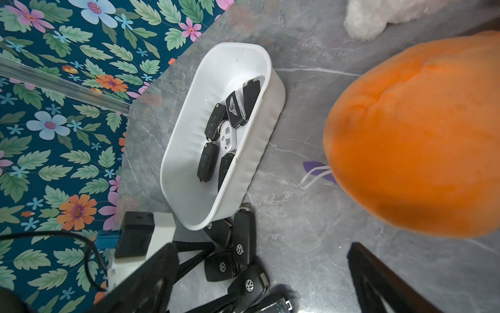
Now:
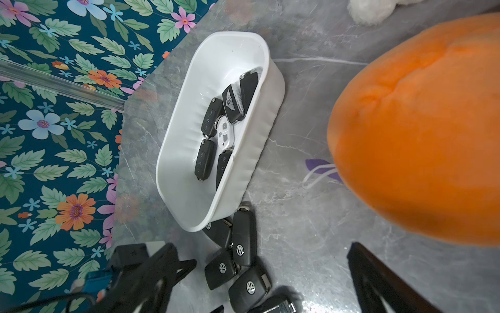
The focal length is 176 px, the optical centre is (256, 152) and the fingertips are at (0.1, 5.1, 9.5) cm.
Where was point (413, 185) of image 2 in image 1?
[396, 182]
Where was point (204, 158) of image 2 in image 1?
[207, 161]
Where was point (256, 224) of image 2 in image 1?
[255, 224]
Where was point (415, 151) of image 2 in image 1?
[396, 153]
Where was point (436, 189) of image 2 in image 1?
[414, 186]
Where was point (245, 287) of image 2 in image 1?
[244, 285]
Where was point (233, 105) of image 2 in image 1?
[236, 110]
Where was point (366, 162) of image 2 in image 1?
[355, 162]
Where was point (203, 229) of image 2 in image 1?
[204, 228]
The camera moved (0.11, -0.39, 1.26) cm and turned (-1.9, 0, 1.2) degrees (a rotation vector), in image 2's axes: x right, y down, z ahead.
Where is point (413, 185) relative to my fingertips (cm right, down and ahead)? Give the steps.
In image 1: (396, 182)
Lens distortion: small, but non-square pixels can throw off triangulation
Estimated depth ≈ 8.6 cm
Right of the camera = (x − centre x) × depth ÷ focal length = (413 − 256) × 8.6 ÷ 176 = 7.7 cm
Down from the camera = (y − centre y) × depth ÷ focal length = (185 − 152) × 8.6 ÷ 176 = 1.6 cm
From the fingertips = (right, down, depth) − fingertips = (7.7, 1.6, 8.6) − (0.1, 5.1, 9.5) = (7.6, -3.5, -0.9) cm
Is that point where the fingertips would close? no
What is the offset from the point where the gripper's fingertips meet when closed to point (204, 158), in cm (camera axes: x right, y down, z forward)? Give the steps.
In image 1: (207, 161)
Lens distortion: small
Without the rotation = (207, 161) rotated by (1.9, 0, -1.2) degrees = (207, 156)
Parallax in x = 207 − 204 = 3 px, too small to triangulate
Estimated depth ≈ 29.2 cm
Right of the camera = (x − centre x) × depth ÷ focal length = (204 − 256) × 29.2 ÷ 176 = -8.6 cm
Down from the camera = (y − centre y) × depth ÷ focal length = (158 − 152) × 29.2 ÷ 176 = 1.0 cm
From the fingertips = (right, down, depth) − fingertips = (-8.6, 1.0, 29.2) − (0.1, 5.1, 9.5) = (-8.7, -4.1, 19.7) cm
Is that point where the fingertips would close? no
